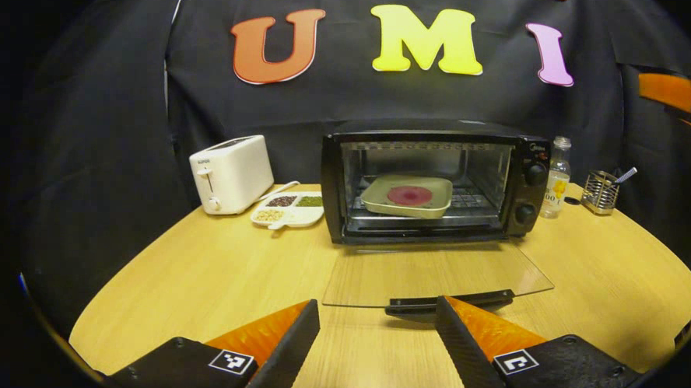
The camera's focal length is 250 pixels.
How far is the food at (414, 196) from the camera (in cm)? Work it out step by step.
Real size ≈ 7.7 cm
Edge pixels: (387, 196), (432, 196)
Apparent size = 432 - 387 = 45 px
Distance = focal length * real size / apparent size = 250 * 7.7 / 45 = 42.8 cm
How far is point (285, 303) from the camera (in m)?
0.266
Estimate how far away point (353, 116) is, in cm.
67.1
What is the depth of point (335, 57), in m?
0.604
